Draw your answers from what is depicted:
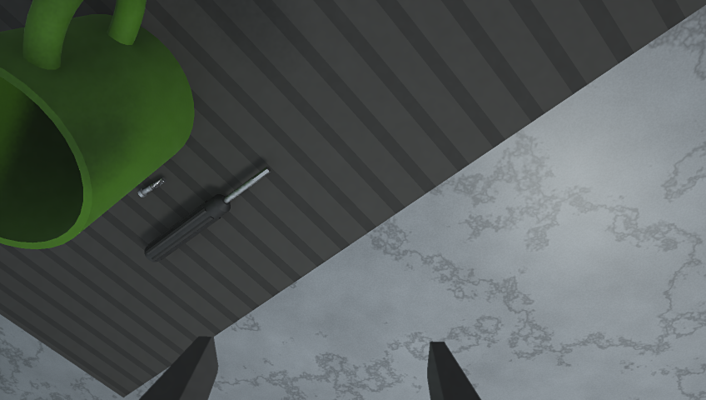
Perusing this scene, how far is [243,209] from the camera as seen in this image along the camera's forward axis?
23.2cm

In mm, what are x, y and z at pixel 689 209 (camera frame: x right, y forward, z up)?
(156, 201, -4)

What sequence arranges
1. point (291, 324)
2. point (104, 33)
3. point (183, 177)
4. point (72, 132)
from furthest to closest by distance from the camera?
point (291, 324) > point (183, 177) > point (104, 33) > point (72, 132)

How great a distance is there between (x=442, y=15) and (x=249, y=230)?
145 millimetres

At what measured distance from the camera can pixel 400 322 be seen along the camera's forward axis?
0.26 metres

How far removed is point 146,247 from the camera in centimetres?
24.6

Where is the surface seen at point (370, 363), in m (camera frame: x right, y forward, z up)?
(0.012, 0.282, -0.106)

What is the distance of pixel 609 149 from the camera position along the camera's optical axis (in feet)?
0.63

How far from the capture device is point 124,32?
0.559 feet

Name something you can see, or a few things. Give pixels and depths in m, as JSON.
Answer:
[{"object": "mug", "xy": [95, 108], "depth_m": 0.145}, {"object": "screwdriver", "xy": [196, 222], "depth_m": 0.227}, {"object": "bolt", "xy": [151, 187], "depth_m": 0.229}]

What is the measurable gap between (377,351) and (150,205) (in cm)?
16.2

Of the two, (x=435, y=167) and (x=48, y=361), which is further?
(x=48, y=361)

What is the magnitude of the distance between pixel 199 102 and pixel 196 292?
0.12 metres

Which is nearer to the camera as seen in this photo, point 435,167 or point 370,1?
point 370,1

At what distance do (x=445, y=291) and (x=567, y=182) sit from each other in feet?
0.28

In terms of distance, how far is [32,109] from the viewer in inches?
7.78

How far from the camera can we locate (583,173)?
0.20 meters

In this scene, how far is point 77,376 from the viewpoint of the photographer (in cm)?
33.4
